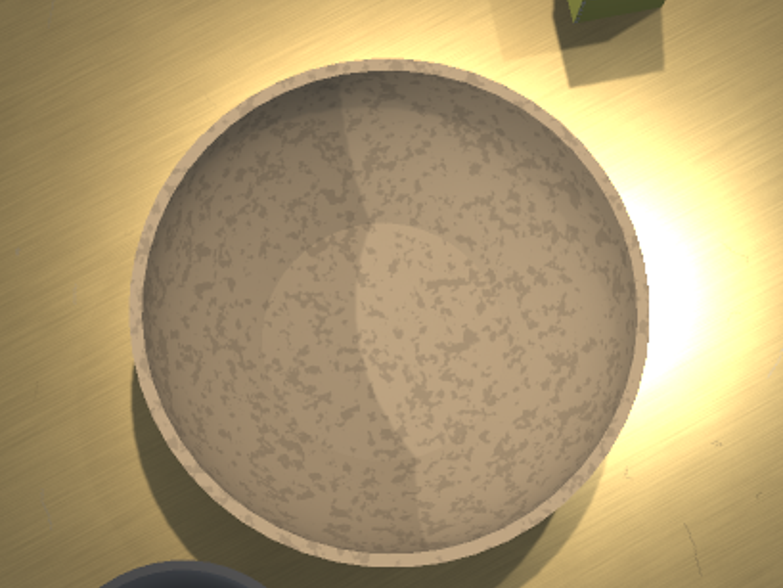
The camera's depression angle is 76°.
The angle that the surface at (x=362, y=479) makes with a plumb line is 51°.
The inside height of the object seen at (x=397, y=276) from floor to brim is 47 mm.
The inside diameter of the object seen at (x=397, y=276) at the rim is 135 mm.
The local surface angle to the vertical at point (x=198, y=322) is 41°.
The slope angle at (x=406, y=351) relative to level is 0°.
